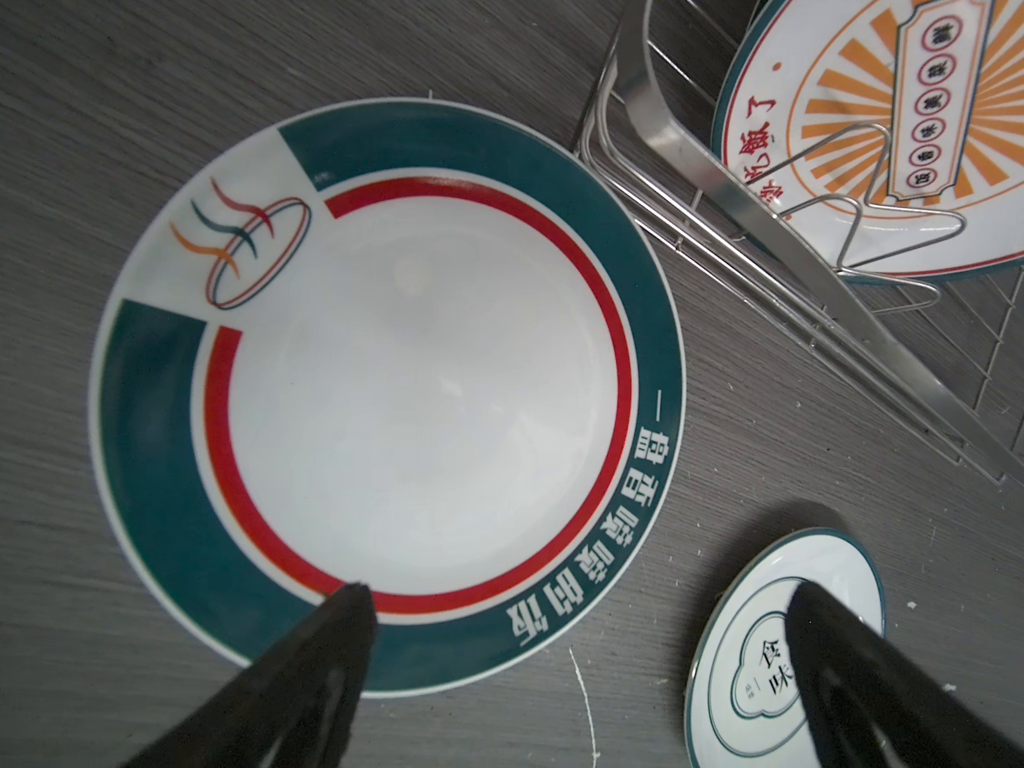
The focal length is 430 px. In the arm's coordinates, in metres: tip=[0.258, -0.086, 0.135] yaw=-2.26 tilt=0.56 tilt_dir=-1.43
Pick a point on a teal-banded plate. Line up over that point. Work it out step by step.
Teal-banded plate: pixel (746, 728)
Going straight down, the gripper lands at: (478, 475)
Error right in the image ≈ 0.179 m
Error up in the image ≈ -0.189 m
Image right, in the arm's axes = (cos(yaw), sin(yaw)) = (cos(-2.26), sin(-2.26)) = (-0.636, -0.772)
Image up, in the arm's axes = (-sin(yaw), cos(yaw)) = (0.772, -0.636)
Move = error right * image right + error up * image up = 0.179 * (-0.636, -0.772) + (-0.189) * (0.772, -0.636) = (-0.260, -0.018) m
Target = tip + move = (0.258, -0.086) + (-0.260, -0.018) = (-0.002, -0.104) m
Length of the move = sqrt((-0.260)^2 + (-0.018)^2) = 0.261 m
Lined up before moving (within 0.02 m)? 0.261 >= 0.02, so no
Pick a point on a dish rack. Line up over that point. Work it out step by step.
Dish rack: pixel (953, 327)
Going straight down, the gripper lands at: (478, 475)
Error right in the image ≈ 0.392 m
Error up in the image ≈ 0.062 m
Image right, in the arm's axes = (cos(yaw), sin(yaw)) = (cos(-2.26), sin(-2.26)) = (-0.636, -0.772)
Image up, in the arm's axes = (-sin(yaw), cos(yaw)) = (0.772, -0.636)
Move = error right * image right + error up * image up = 0.392 * (-0.636, -0.772) + 0.062 * (0.772, -0.636) = (-0.201, -0.342) m
Target = tip + move = (0.258, -0.086) + (-0.201, -0.342) = (0.057, -0.428) m
Length of the move = sqrt((-0.201)^2 + (-0.342)^2) = 0.397 m
Lined up before moving (within 0.02 m)? 0.397 >= 0.02, so no
